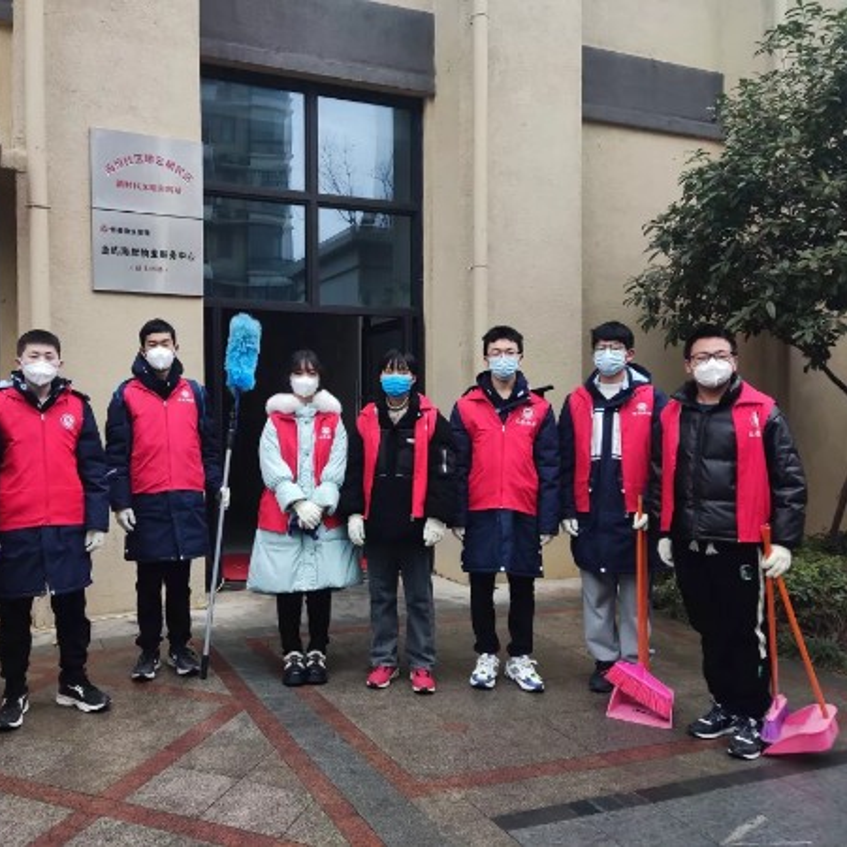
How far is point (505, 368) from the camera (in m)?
3.917
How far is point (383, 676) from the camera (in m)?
4.029
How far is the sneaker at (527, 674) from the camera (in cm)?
399.5
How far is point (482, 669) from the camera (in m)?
4.023
